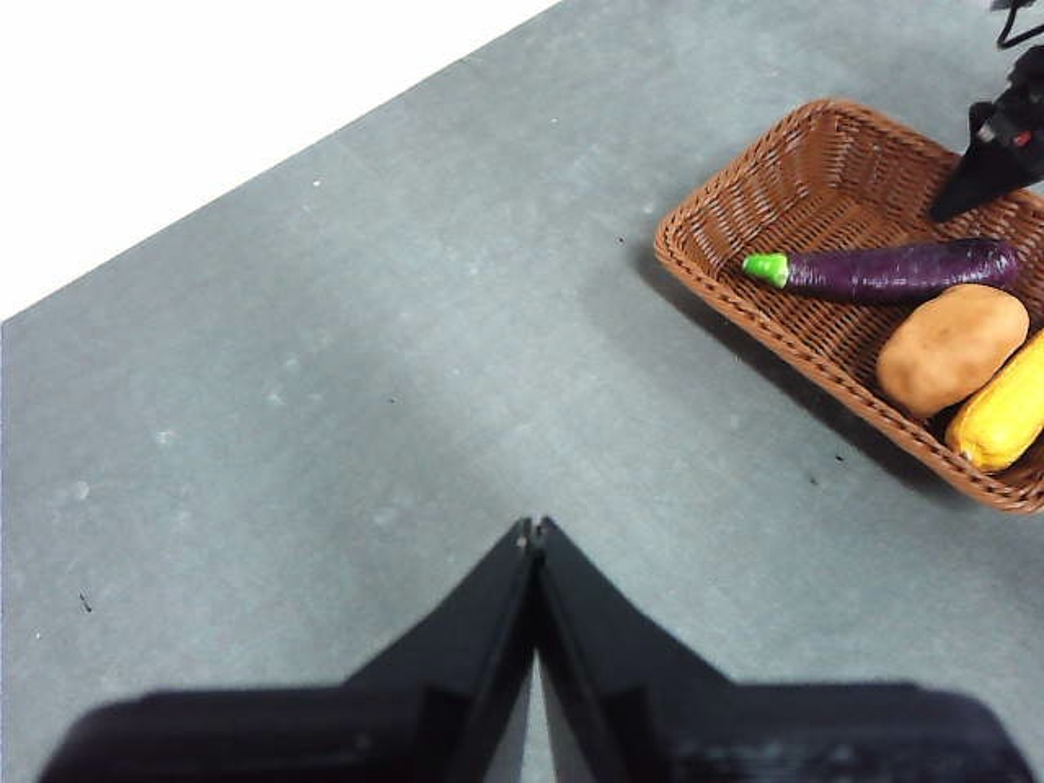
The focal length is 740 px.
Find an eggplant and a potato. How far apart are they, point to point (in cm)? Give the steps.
Eggplant: pixel (898, 269), depth ≈ 52.4 cm
Potato: pixel (951, 348), depth ≈ 46.9 cm
Gap in the image plane ≈ 5.9 cm
Depth gap = 52.4 - 46.9 = 5.5 cm
Total distance = sqrt(gap in the image plane^2 + depth gap^2) = sqrt(5.9^2 + 5.5^2) = 8.1 cm
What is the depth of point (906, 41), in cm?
70.9
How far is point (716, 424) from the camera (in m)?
0.510
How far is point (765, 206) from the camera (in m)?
0.586
